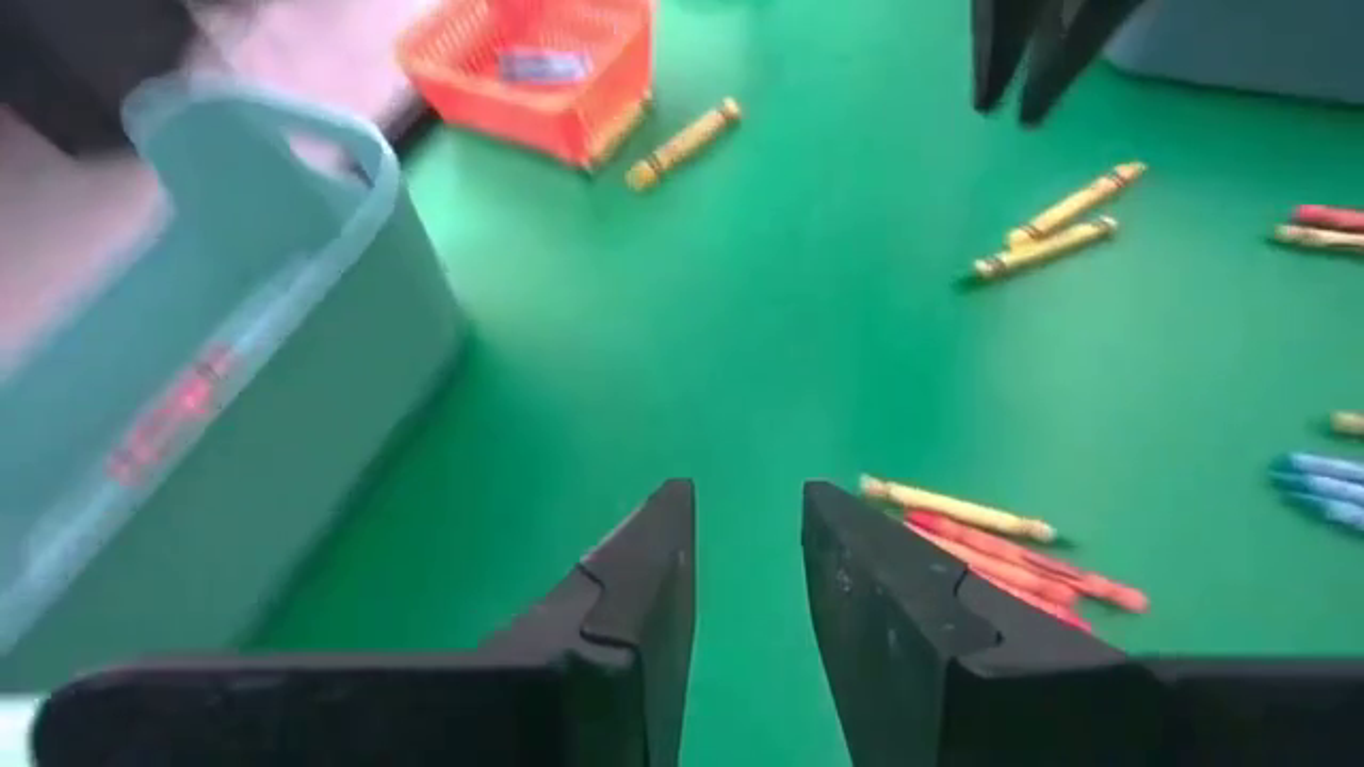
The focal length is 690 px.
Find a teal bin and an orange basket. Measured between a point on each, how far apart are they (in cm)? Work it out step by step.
Teal bin: pixel (209, 401), depth ≈ 24.7 cm
Orange basket: pixel (576, 118), depth ≈ 41.9 cm
Offset across the image ≈ 19.9 cm
Depth offset = 41.9 - 24.7 = 17.2 cm
Distance = √(offset across the image² + depth offset²) = √(19.9² + 17.2²) = 26.3 cm
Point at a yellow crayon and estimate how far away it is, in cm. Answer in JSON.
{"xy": [1124, 173], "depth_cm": 37.4}
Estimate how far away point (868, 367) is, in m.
0.35
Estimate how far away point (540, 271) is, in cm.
41.4
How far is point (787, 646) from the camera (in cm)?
29.0
